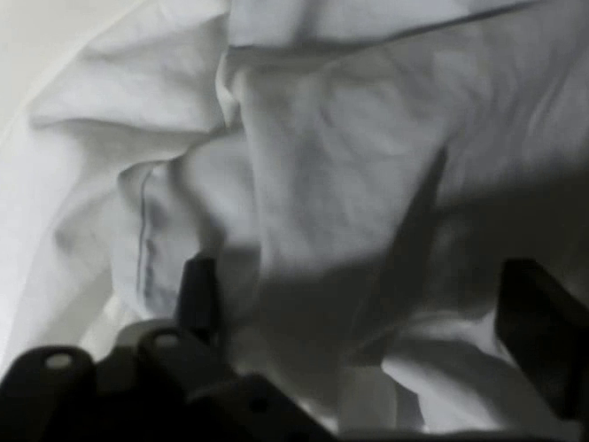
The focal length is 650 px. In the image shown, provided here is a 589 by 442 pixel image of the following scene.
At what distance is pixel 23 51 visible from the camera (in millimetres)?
234

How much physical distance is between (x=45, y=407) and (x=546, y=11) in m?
0.164

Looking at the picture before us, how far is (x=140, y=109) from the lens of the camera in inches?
8.62

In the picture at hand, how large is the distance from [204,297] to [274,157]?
4.4cm

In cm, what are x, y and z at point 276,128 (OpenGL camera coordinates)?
(-0.5, 2.4, -16.5)

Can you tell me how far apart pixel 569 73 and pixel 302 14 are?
0.080 metres

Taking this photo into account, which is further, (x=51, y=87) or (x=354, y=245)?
(x=51, y=87)

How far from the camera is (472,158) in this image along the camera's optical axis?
7.07 inches

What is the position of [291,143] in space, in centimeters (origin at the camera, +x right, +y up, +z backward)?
(-0.1, 2.0, -16.5)

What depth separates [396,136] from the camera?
171mm

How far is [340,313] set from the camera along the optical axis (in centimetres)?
16.8

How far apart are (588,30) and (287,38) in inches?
3.40

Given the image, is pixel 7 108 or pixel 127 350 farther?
pixel 7 108

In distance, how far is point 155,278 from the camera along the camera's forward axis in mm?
172

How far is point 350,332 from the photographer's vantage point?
16.9 cm

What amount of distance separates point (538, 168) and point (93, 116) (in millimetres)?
147

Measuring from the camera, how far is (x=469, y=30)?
7.18 inches

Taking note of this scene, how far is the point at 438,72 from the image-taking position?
176 mm

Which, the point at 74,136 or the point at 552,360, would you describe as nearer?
the point at 552,360

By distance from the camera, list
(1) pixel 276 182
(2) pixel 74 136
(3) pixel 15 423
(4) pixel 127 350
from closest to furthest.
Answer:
(3) pixel 15 423 < (4) pixel 127 350 < (1) pixel 276 182 < (2) pixel 74 136

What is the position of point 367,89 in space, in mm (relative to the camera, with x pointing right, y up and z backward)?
(19, 34, -172)

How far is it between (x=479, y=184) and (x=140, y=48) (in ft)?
0.410

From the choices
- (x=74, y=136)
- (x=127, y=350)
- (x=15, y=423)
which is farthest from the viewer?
(x=74, y=136)
